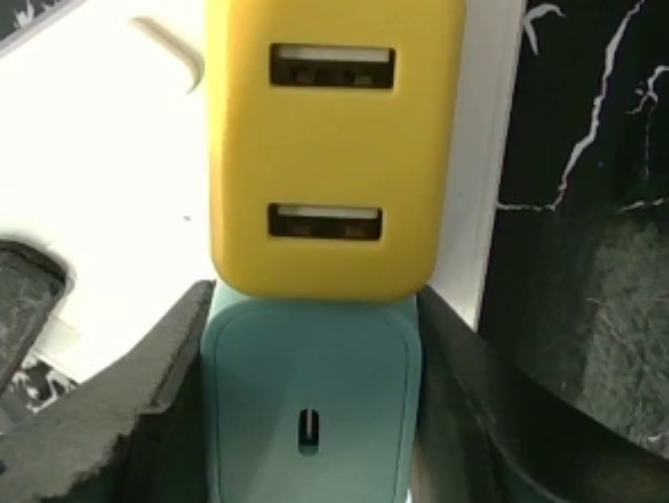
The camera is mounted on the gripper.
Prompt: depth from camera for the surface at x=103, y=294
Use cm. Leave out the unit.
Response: 16.1

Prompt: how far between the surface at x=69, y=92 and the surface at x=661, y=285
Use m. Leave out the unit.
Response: 0.106

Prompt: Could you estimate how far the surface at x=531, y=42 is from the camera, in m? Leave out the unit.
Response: 0.156

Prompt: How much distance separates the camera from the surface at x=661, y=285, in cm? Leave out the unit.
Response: 15.8

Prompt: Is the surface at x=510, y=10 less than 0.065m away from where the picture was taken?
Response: No.

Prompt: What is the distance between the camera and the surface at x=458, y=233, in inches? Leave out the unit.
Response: 5.7

